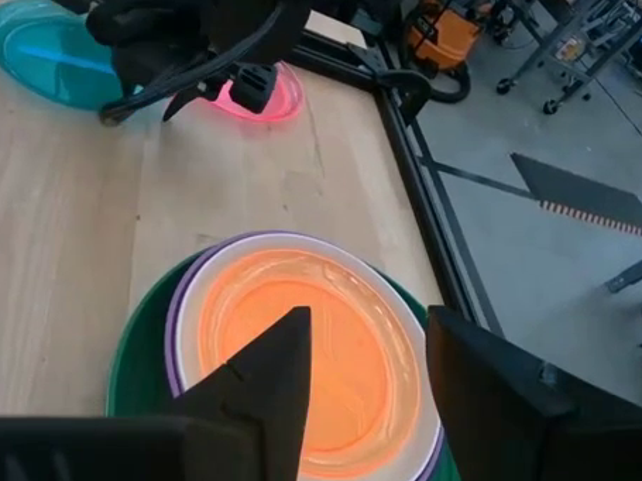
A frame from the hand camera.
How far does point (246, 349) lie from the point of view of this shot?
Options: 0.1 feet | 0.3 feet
0.3 feet
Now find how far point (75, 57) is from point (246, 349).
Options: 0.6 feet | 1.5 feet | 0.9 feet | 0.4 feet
1.5 feet
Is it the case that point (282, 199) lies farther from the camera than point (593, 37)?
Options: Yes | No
No
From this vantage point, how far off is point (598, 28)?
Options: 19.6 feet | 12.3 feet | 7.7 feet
12.3 feet
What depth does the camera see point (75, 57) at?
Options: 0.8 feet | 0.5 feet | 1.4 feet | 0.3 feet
1.4 feet
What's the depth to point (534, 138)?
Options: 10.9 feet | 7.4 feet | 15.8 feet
10.9 feet
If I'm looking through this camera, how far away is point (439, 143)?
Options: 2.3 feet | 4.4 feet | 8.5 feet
8.5 feet
